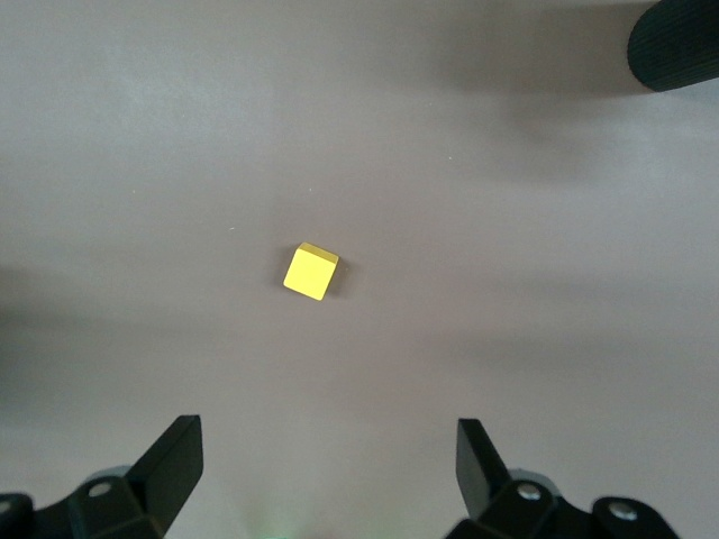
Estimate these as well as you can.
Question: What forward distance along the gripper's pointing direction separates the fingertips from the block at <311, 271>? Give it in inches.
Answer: 14.0 in

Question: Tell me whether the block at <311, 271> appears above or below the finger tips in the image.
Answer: above

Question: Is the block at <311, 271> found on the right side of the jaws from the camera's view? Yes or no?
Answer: no

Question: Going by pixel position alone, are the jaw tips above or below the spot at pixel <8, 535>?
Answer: above

